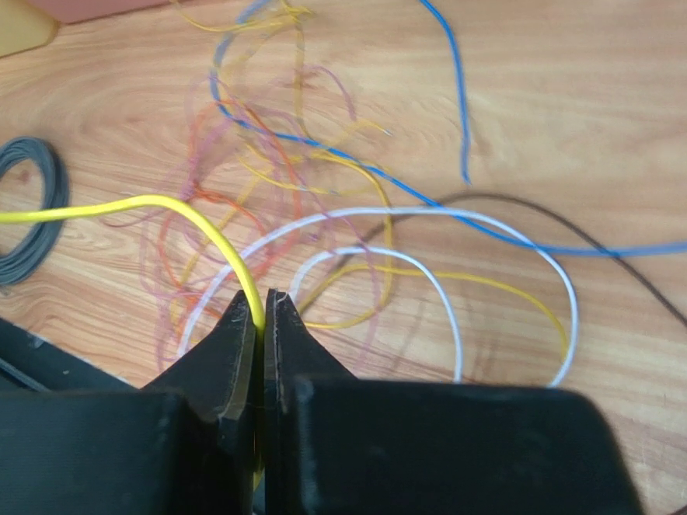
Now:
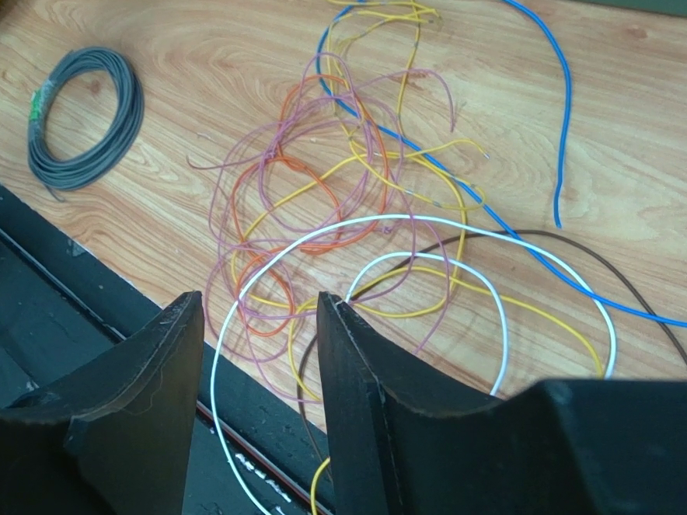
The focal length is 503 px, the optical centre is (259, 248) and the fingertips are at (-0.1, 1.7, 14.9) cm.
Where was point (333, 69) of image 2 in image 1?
[227, 93]
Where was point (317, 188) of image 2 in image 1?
[238, 214]
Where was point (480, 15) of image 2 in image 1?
[353, 1]
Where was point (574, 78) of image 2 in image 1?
[456, 32]
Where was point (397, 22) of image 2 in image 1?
[279, 31]
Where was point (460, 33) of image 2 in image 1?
[339, 23]
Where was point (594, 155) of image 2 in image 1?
[497, 102]
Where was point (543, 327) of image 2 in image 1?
[494, 296]
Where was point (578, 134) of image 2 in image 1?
[477, 86]
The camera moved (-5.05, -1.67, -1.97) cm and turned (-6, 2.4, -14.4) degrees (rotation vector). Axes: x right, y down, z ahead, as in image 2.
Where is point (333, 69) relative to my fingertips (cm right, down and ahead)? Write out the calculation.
Same point in image 1: (227, 93)
Lens distortion: small
Without the rotation = (227, 93) rotated by (6, -2.4, 14.4) degrees = (252, 27)
Parallax in x = 252 − 333 = -81 px
Pixels from centre = 252 − 259 = -7 px
Depth = (focal length × move right − pixels from centre × move ahead) / parallax = (503 × (-5.05) − (-7) × (-1.97)) / (-81) = (-2540.15 − 13.79) / (-81) = -2553.94 / (-81) = 31.5 cm
Right of the camera = (x − centre x) × depth / focal length = (333 − 259) × 31.5 / 503 = 4.6 cm
Down from the camera = (y − centre y) × depth / focal length = (69 − 248) × 31.5 / 503 = -11.2 cm
From the fingertips = (right, down, depth) − fingertips = (4.6, -11.2, 31.5) − (-0.1, 1.7, 14.9) = (4.7, -12.9, 16.6) cm
Would the fingertips close on that exact spot? no
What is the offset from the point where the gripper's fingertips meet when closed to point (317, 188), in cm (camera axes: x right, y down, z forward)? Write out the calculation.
Same point in image 1: (238, 214)
Lens distortion: small
Without the rotation = (238, 214) rotated by (6, -2.4, 14.4) degrees = (233, 154)
Parallax in x = 233 − 317 = -84 px
Pixels from centre = 233 − 259 = -26 px
Depth = (focal length × move right − pixels from centre × move ahead) / parallax = (503 × (-5.05) − (-26) × (-1.97)) / (-84) = (-2540.15 − 51.22) / (-84) = -2591.37 / (-84) = 30.8 cm
Right of the camera = (x − centre x) × depth / focal length = (317 − 259) × 30.8 / 503 = 3.6 cm
Down from the camera = (y − centre y) × depth / focal length = (188 − 248) × 30.8 / 503 = -3.7 cm
From the fingertips = (right, down, depth) − fingertips = (3.6, -3.7, 30.8) − (-0.1, 1.7, 14.9) = (3.7, -5.4, 15.9) cm
Would the fingertips close on that exact spot? no
